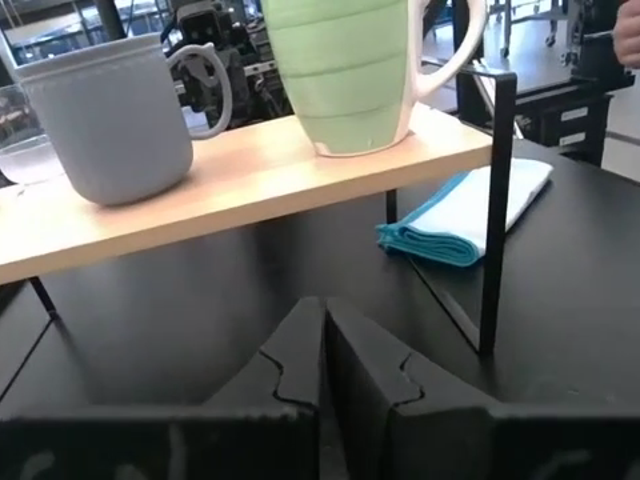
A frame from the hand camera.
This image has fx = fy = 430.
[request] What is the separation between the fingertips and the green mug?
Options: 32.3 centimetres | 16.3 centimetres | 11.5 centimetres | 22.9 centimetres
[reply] 16.3 centimetres
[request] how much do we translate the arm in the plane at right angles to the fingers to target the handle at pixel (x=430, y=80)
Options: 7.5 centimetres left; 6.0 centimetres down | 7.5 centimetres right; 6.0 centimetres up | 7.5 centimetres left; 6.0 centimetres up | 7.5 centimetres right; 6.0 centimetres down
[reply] 7.5 centimetres right; 6.0 centimetres up
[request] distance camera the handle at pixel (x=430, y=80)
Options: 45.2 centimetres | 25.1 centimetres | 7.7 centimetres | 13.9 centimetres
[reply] 25.1 centimetres
